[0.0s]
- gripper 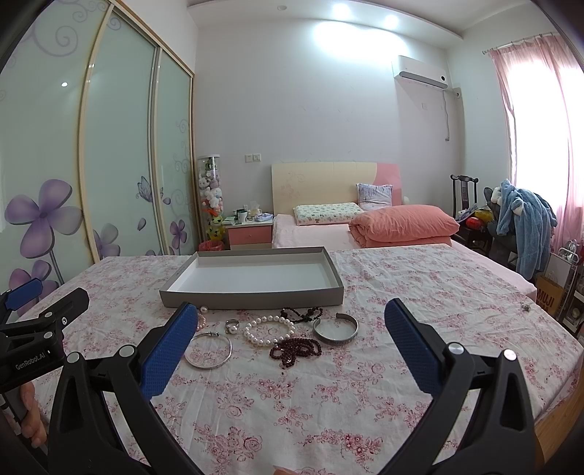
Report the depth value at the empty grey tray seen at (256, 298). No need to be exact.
roughly 0.4 metres

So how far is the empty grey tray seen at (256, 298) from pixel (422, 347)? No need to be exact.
roughly 0.3 metres

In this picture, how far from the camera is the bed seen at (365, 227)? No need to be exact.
roughly 1.4 metres

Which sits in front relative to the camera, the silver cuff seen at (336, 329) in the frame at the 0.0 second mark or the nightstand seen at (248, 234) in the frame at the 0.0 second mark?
the silver cuff

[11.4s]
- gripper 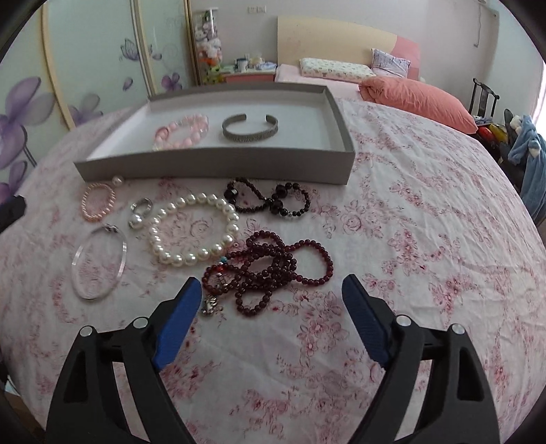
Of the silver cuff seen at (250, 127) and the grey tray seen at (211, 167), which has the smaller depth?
the grey tray

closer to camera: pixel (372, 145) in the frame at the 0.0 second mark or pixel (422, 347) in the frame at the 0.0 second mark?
pixel (422, 347) in the frame at the 0.0 second mark

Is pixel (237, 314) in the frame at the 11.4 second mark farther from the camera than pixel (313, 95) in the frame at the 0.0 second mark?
no

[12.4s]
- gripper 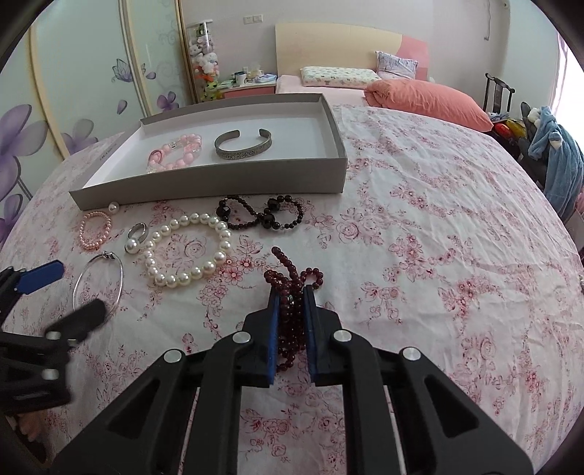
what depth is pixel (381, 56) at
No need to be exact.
roughly 1.4 metres

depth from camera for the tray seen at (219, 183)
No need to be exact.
roughly 0.2 metres

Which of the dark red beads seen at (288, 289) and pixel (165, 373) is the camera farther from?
the dark red beads seen at (288, 289)

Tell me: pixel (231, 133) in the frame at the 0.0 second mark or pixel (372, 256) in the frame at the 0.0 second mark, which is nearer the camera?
pixel (372, 256) in the frame at the 0.0 second mark

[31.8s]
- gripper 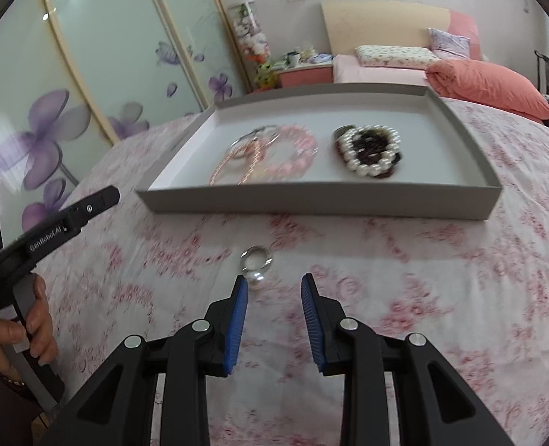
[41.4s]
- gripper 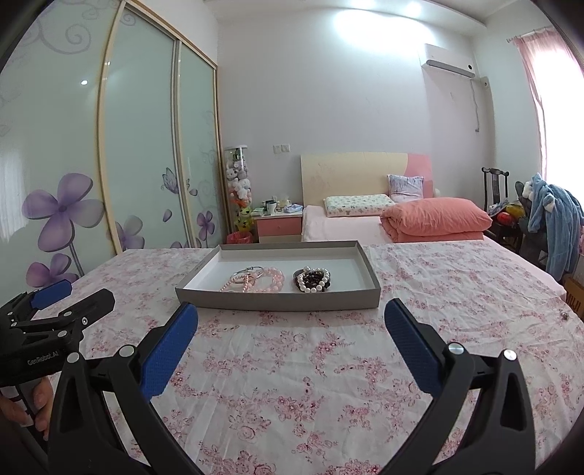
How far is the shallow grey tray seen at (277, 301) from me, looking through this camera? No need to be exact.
roughly 0.3 metres

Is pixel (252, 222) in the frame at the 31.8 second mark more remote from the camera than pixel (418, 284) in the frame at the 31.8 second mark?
yes

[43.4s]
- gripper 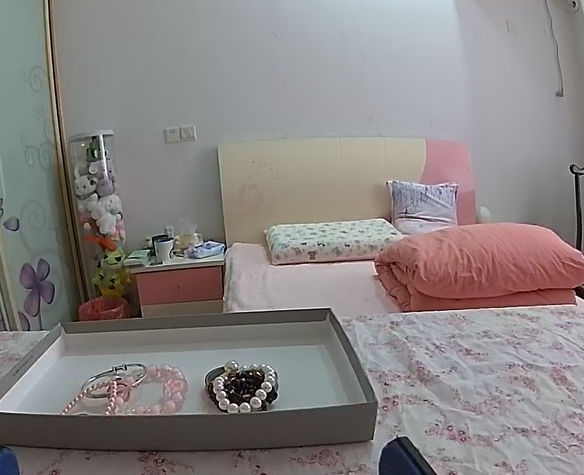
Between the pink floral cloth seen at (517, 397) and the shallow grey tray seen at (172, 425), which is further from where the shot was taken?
the pink floral cloth

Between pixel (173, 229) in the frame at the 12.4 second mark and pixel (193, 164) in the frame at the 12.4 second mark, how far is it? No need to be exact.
roughly 0.1 metres

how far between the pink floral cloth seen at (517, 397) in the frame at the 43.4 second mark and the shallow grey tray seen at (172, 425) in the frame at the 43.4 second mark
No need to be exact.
roughly 0.3 metres

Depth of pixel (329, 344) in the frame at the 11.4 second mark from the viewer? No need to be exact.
roughly 0.1 metres

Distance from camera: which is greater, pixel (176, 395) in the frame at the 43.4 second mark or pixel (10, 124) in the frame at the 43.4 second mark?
pixel (10, 124) in the frame at the 43.4 second mark

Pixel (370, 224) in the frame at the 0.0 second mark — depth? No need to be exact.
roughly 1.3 metres

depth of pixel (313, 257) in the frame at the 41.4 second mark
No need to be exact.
roughly 0.5 metres

